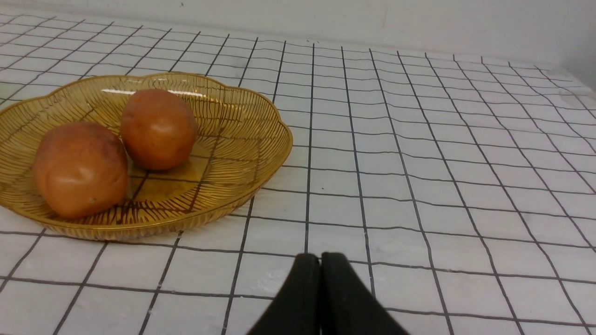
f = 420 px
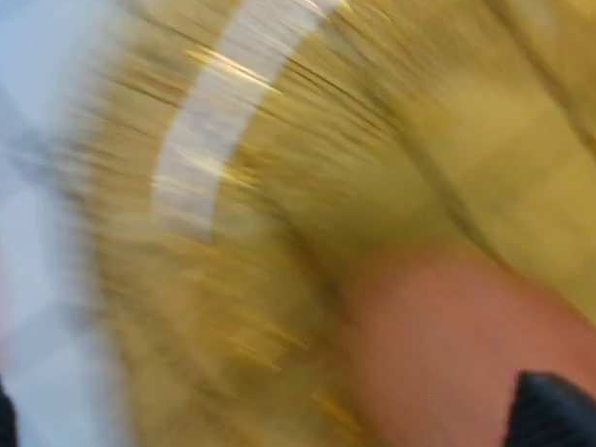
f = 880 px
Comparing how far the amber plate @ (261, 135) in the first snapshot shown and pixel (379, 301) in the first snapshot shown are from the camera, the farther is the amber plate @ (261, 135) in the first snapshot shown.
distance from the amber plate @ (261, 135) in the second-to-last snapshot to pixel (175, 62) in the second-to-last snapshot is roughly 25 centimetres
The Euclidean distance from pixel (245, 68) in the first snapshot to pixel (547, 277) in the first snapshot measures 45 centimetres.
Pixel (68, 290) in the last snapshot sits 24 centimetres from the camera.
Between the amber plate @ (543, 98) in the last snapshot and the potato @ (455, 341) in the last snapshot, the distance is 8 centimetres.
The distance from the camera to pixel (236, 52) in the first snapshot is 65 centimetres.
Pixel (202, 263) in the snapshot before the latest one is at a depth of 30 centimetres.
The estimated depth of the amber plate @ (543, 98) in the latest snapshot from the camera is 27 centimetres.
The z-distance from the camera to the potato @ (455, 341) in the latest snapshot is 24 centimetres.
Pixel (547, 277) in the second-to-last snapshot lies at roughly 32 centimetres from the camera.
